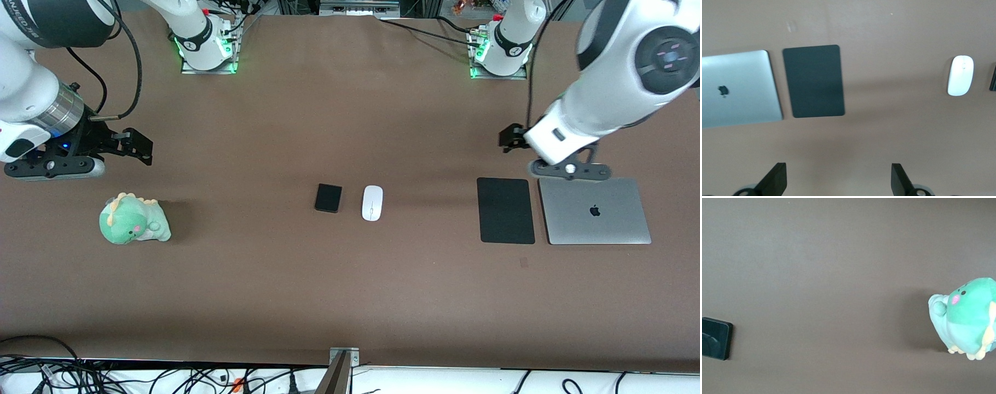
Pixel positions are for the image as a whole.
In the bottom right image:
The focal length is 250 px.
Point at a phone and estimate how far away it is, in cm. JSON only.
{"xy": [713, 337], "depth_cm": 54.4}
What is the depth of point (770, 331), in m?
0.556
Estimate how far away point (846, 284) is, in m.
0.544
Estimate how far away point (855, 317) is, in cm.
55.3
